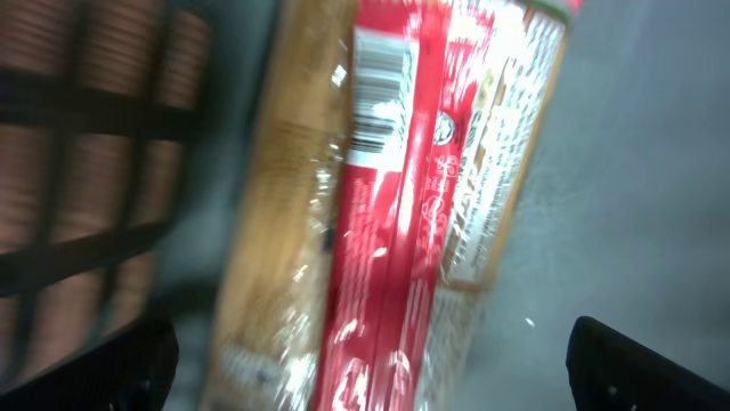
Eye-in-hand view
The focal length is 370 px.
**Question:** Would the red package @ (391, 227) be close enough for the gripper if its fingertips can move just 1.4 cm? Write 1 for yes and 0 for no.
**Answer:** 0

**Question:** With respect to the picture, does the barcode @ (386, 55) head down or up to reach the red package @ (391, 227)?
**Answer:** down

